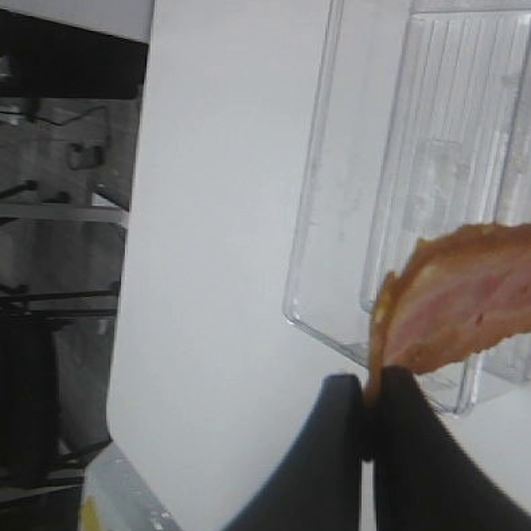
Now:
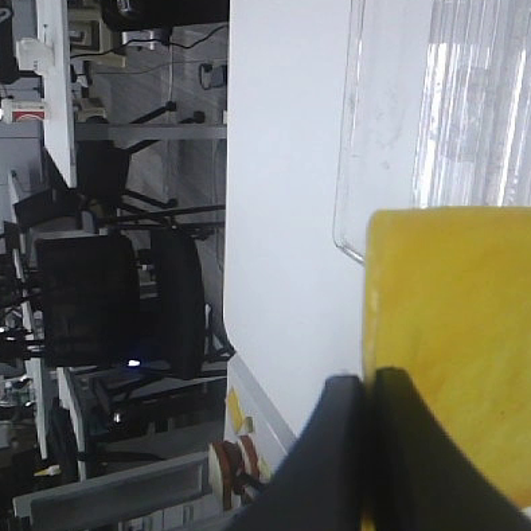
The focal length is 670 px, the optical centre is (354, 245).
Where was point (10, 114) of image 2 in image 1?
out of view
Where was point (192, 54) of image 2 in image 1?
[62, 132]
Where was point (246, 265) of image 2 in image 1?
[144, 349]
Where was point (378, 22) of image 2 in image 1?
[332, 93]
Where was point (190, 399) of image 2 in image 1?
[26, 514]
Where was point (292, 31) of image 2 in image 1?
[224, 101]
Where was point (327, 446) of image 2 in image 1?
on the gripper
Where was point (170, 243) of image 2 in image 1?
[21, 332]
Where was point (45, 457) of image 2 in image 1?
out of view
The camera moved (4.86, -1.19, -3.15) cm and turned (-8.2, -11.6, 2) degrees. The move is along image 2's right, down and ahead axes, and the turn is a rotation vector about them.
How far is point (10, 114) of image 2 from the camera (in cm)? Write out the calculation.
Same point in image 1: out of view, so can't triangulate
Depth by eye: about 211.0 cm
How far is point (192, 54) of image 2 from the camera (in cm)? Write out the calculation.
Same point in image 1: (62, 132)
Lens distortion: small
With the camera's turn undone = (62, 132) rotated by (8.2, 11.6, -2) degrees = (200, 49)
Shift in x = 200 - 192 = 8 px, too small to triangulate
Depth by eye: about 286.7 cm
